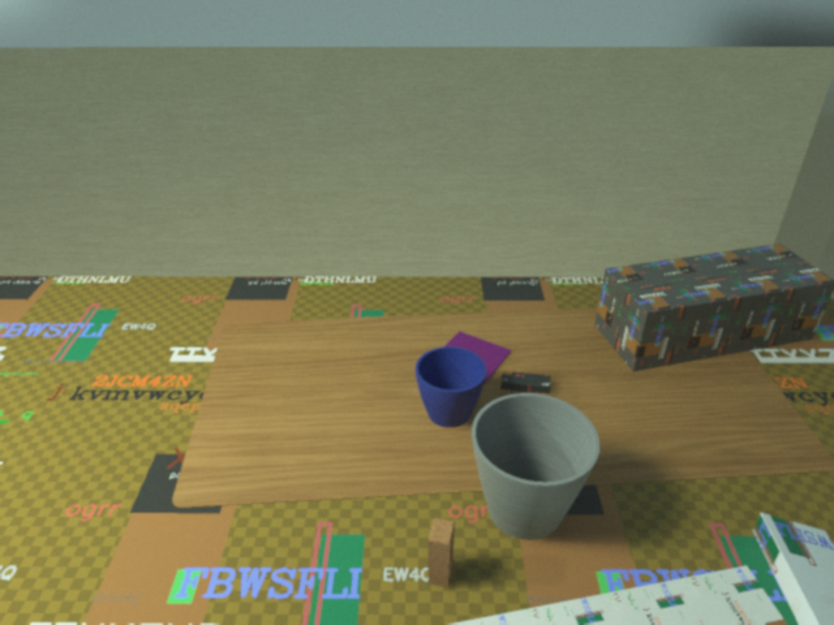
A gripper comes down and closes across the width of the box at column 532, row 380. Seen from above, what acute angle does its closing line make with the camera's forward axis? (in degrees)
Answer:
8
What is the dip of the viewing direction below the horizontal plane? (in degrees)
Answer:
35
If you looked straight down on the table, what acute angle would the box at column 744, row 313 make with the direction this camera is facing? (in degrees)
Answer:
76
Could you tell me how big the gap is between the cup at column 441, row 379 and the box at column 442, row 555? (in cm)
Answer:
13
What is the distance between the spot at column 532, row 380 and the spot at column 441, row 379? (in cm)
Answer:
10
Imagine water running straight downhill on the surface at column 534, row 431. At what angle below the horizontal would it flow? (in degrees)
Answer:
78
